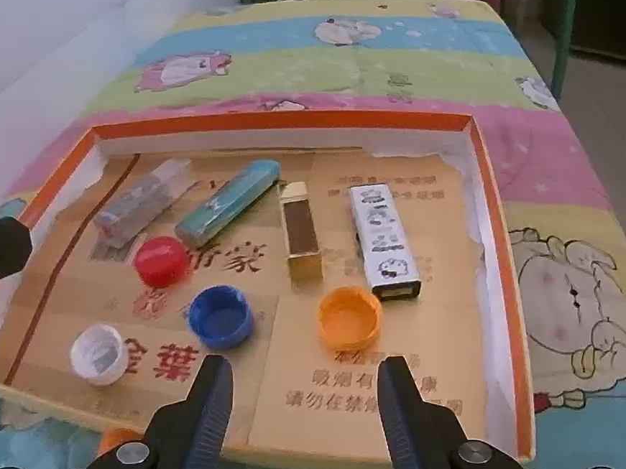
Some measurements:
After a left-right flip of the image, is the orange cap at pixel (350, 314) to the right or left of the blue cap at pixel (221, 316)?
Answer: Left
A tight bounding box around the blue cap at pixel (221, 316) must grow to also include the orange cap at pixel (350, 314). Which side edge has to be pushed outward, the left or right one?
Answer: Right
